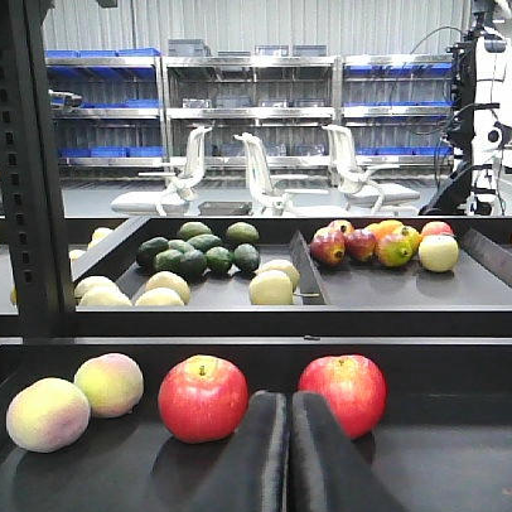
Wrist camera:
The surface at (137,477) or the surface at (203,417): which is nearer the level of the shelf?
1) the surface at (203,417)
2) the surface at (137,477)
2)

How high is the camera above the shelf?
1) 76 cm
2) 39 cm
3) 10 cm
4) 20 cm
2)

